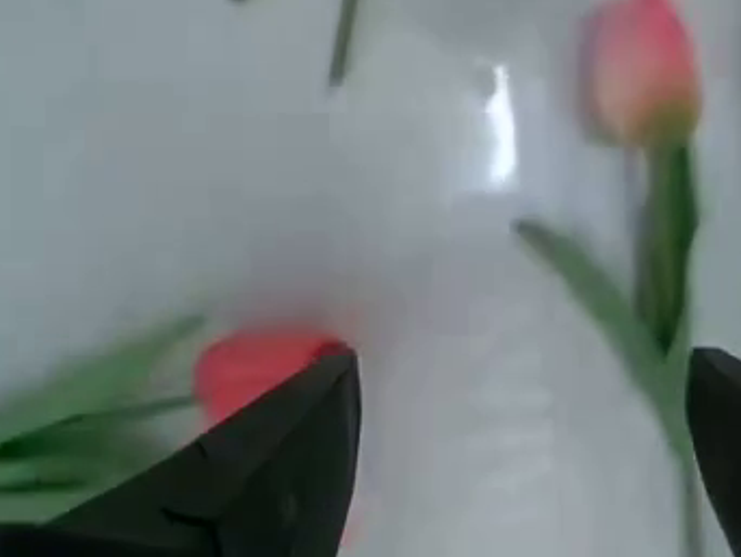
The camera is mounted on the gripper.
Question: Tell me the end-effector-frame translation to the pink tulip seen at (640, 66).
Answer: right by 42 millimeters; up by 38 millimeters; forward by 119 millimeters

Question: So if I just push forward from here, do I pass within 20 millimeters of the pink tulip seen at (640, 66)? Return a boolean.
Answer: false

